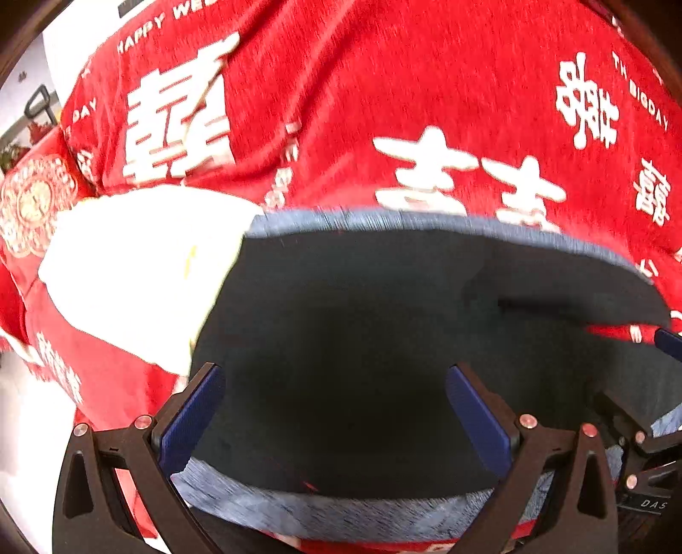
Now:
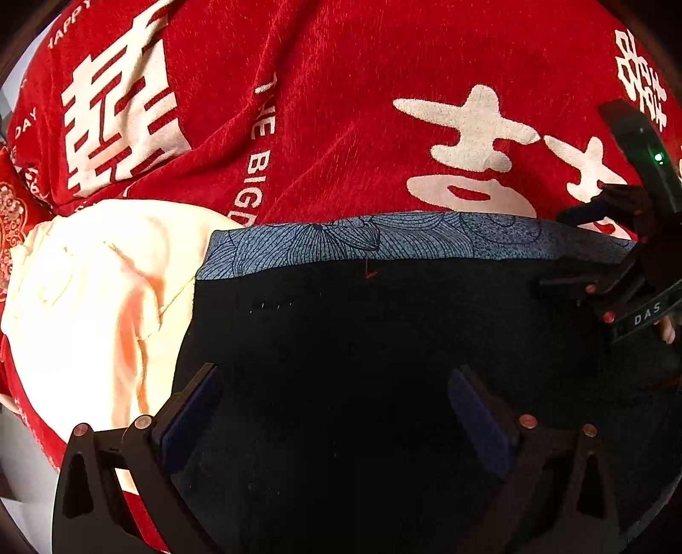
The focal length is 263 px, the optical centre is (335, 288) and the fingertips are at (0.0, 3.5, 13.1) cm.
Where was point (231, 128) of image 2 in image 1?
[266, 151]
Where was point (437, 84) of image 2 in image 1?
[403, 128]
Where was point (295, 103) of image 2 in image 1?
[311, 138]
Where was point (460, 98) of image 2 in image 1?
[417, 137]
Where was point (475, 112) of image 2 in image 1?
[427, 147]
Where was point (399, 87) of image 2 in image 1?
[378, 130]
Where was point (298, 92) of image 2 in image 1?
[313, 131]
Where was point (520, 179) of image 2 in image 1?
[459, 193]
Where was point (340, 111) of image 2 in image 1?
[340, 145]
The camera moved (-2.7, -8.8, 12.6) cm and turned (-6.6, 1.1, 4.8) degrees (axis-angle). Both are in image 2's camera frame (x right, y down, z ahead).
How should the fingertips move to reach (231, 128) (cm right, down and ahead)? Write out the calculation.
Same point in image 1: (266, 151)
Lens distortion: too large to triangulate
Depth by eye ≈ 23.9 cm
Right of the camera ≈ -11.7 cm
Down from the camera ≈ -18.1 cm
From the fingertips = (right, down, depth) − fingertips = (-11.7, -18.1, 23.9) − (0.0, 3.5, 13.1) = (-11.7, -21.6, 10.8) cm
Between the fingers? no
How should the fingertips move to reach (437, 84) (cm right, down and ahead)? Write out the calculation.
Same point in image 1: (403, 128)
Lens distortion: too large to triangulate
Depth by eye ≈ 18.7 cm
Right of the camera ≈ 10.2 cm
Down from the camera ≈ -20.4 cm
From the fingertips = (right, down, depth) − fingertips = (10.2, -20.4, 18.7) − (0.0, 3.5, 13.1) = (10.2, -23.9, 5.6) cm
Between the fingers? no
